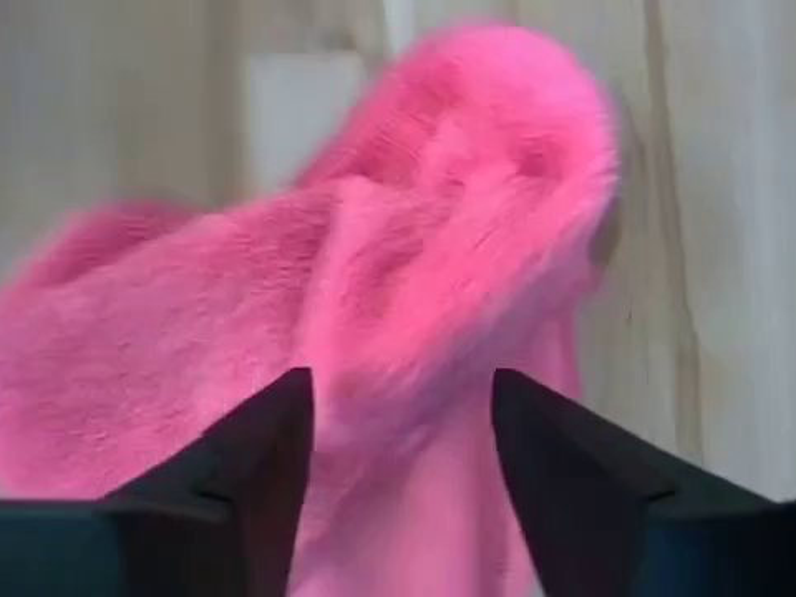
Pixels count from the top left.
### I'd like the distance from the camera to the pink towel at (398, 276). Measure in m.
roughly 0.142 metres

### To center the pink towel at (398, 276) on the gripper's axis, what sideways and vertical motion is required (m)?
left 0.000 metres; up 0.014 metres

